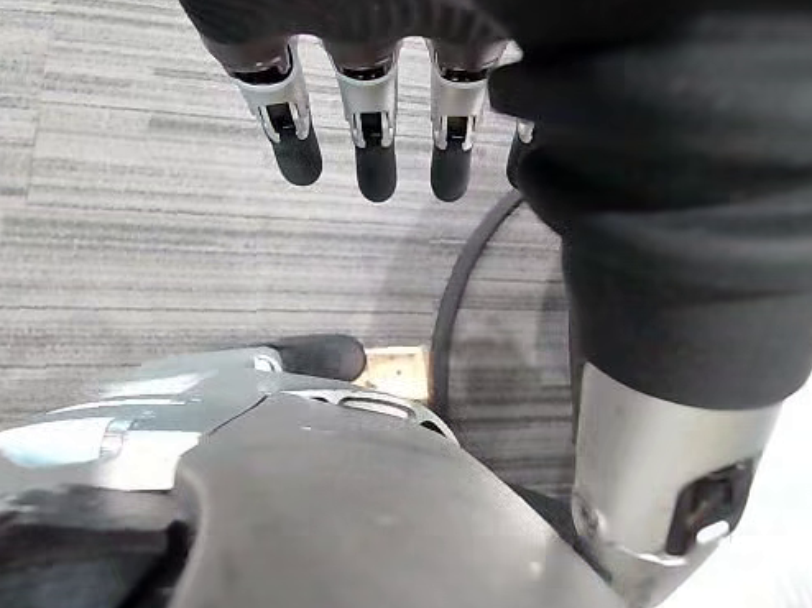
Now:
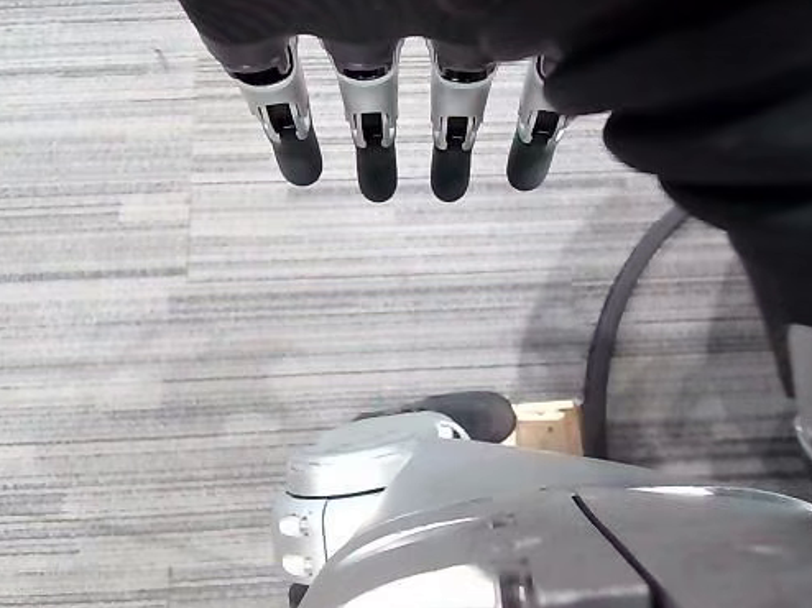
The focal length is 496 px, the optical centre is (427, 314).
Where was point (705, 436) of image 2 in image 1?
[535, 382]
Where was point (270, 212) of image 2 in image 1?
[127, 141]
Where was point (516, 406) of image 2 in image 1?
[369, 350]
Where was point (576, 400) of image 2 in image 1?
[424, 346]
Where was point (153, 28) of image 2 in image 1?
out of view
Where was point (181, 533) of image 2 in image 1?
hidden
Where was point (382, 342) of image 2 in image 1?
[238, 281]
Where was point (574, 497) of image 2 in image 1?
moved
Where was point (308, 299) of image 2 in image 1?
[162, 233]
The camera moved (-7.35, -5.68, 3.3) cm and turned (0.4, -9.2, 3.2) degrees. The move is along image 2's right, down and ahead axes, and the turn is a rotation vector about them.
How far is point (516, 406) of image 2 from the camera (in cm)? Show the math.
Same point in image 1: (369, 350)
Lens distortion: small
With the camera's turn undone = (369, 350) rotated by (-0.4, 9.2, -3.2) degrees = (451, 354)
Disparity in x = 451 - 516 = -65 px
Pixels from centre = 451 - 427 = 24 px
Depth = (focal length × move right - pixels from centre × move ahead) / disparity = (496 × (-7.35) - 24 × 3.3) / (-65) = (-3645.6 - 79.2) / (-65) = -3724.8 / (-65) = 57.3 cm
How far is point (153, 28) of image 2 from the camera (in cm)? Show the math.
Same point in image 1: out of view, so can't triangulate
Depth by eye ≈ 61.9 cm
